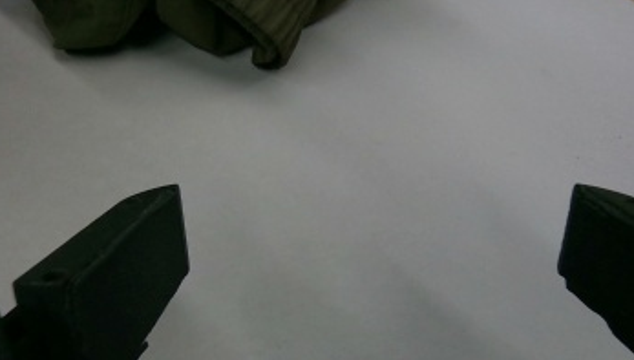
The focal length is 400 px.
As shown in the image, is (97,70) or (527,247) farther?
(97,70)

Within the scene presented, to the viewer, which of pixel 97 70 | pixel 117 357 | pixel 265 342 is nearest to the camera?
pixel 117 357

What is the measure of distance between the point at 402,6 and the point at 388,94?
8.0cm

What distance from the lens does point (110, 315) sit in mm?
64

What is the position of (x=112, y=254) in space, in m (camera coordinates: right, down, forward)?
(-0.032, 0.012, 0.064)

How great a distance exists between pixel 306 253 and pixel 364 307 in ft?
0.08

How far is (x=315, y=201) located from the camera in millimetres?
143

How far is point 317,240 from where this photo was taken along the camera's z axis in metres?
0.13

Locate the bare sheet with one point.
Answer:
(390, 180)

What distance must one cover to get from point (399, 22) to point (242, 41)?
9.2 centimetres

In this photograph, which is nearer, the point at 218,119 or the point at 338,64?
the point at 218,119

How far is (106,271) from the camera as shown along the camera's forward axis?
0.205ft

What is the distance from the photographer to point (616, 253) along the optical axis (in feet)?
0.23

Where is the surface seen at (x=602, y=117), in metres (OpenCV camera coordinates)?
(0.146, -0.032, 0.194)

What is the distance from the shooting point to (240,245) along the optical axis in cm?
12.9

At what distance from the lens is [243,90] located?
17.1 centimetres

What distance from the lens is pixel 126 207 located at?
0.07m

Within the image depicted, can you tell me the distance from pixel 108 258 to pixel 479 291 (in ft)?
0.37
